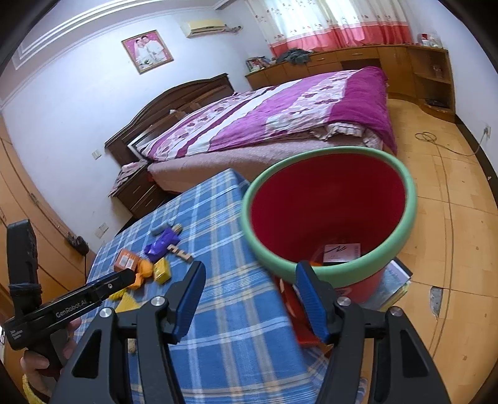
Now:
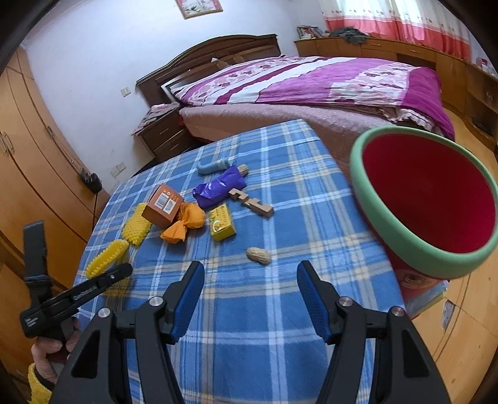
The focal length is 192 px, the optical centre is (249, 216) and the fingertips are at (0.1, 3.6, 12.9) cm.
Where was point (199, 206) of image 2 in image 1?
[150, 260]
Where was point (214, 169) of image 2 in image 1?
[160, 230]
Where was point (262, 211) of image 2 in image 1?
[185, 259]
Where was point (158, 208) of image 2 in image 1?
[122, 266]
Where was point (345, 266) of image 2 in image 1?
[235, 291]
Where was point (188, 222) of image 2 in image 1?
[142, 273]
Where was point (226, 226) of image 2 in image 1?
[162, 273]
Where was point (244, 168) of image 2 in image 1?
[178, 227]
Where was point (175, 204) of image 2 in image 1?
[133, 262]
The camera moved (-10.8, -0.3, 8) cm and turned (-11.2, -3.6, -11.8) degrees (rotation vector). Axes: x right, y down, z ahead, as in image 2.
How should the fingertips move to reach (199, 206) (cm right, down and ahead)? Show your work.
In image 1: (150, 260)
Lens distortion: too large to triangulate
Estimated depth ≈ 26.9 cm
Right of the camera ≈ -7.2 cm
Down from the camera ≈ -1.4 cm
Offset = (right, down, depth) - fingertips = (-7.2, -1.4, 26.9) - (0.1, 3.6, 12.9) = (-7.3, -5.0, 14.0) cm
Is that point where the fingertips would close? no
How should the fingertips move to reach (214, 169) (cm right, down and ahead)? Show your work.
In image 1: (160, 230)
Lens distortion: too large to triangulate
Estimated depth ≈ 33.0 cm
Right of the camera ≈ -6.3 cm
Down from the camera ≈ -8.4 cm
Offset = (right, down, depth) - fingertips = (-6.3, -8.4, 33.0) - (0.1, 3.6, 12.9) = (-6.4, -12.0, 20.1) cm
Is that point where the fingertips would close? no
